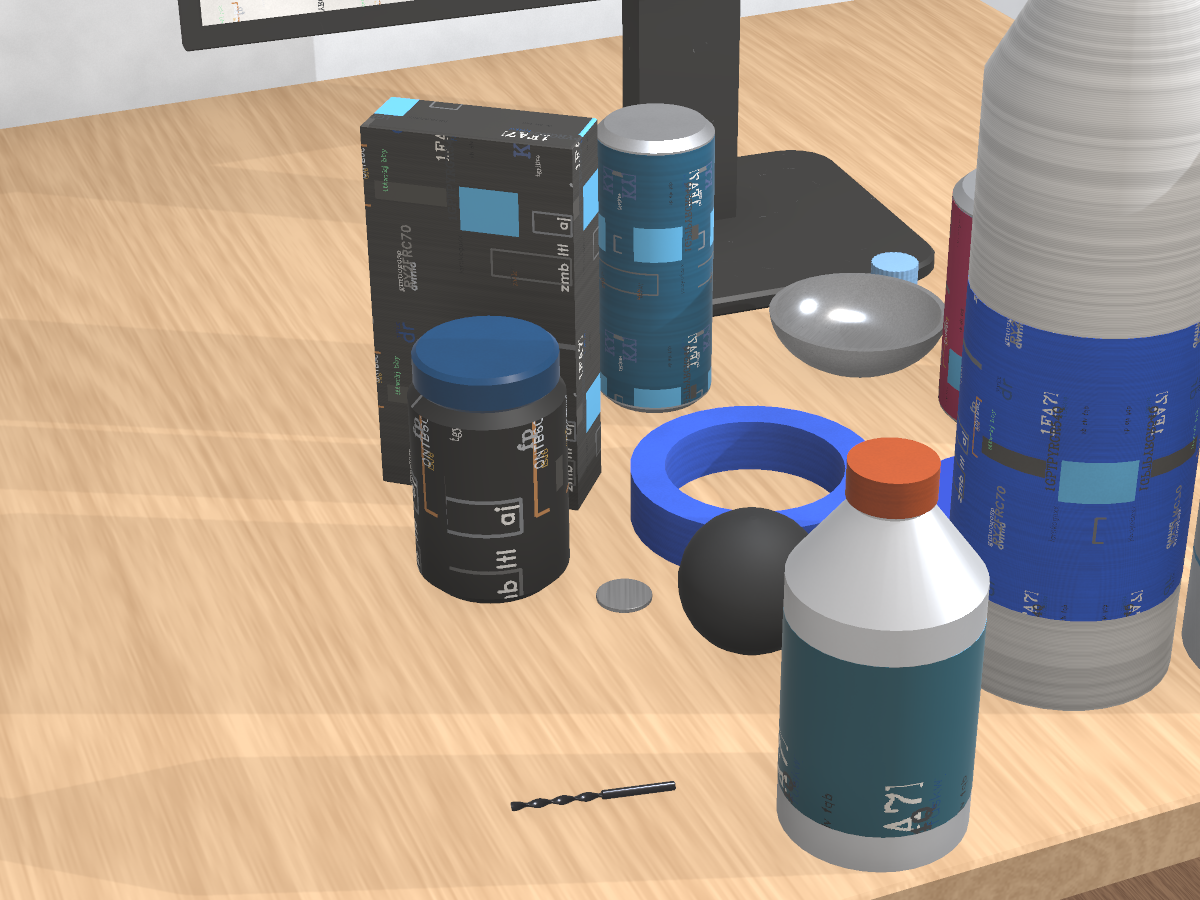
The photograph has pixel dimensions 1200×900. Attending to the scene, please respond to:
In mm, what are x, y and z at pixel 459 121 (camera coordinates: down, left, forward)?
(-132, 57, 926)

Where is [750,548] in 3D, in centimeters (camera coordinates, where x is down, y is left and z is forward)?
(3.7, -5.6, 85.7)

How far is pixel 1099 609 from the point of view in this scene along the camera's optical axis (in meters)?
0.833

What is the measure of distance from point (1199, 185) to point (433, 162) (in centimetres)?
31.3

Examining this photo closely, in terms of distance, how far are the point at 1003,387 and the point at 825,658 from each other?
0.424 feet

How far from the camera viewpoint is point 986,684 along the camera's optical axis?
865 mm

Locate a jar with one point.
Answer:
(489, 458)

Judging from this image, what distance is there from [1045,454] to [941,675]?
0.351 feet

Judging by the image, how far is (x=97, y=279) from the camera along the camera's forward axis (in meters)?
1.191

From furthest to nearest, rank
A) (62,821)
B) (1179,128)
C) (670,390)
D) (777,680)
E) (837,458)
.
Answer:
(670,390) > (837,458) > (777,680) > (62,821) > (1179,128)

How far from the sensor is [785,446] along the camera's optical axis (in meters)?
1.004

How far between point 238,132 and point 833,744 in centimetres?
73.4

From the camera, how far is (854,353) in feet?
3.466

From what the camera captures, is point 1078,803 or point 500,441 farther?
point 500,441

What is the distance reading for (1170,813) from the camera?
80.8cm

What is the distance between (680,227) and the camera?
1.011 metres

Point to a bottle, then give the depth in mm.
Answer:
[881,670], 736 mm

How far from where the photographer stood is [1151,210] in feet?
2.480

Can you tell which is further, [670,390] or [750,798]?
[670,390]
